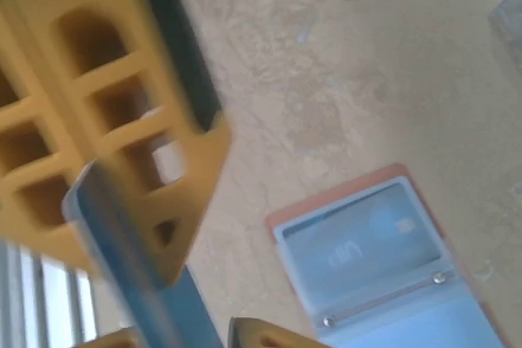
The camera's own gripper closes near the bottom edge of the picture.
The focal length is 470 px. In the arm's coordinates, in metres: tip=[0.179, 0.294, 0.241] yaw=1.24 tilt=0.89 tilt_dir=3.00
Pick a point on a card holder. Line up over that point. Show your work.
Card holder: pixel (400, 283)
Where the gripper would land: (199, 341)
Gap right in the image ≈ 0.077 m
Gap up in the image ≈ 0.047 m
Image right, in the arm's axes = (cos(yaw), sin(yaw)) = (cos(1.24), sin(1.24)) = (0.325, 0.946)
Image up, in the arm's axes = (-sin(yaw), cos(yaw)) = (-0.946, 0.325)
Move = gap right × image right + gap up × image up = 0.077 × (0.325, 0.946) + 0.047 × (-0.946, 0.325) = (-0.019, 0.088) m
New position = tip + move = (0.179, 0.294) + (-0.019, 0.088) = (0.160, 0.382) m
Distance to move = √((-0.019)² + 0.088²) = 0.090 m
Lined up before moving (within 0.02 m)? 0.090 ≥ 0.02, so no
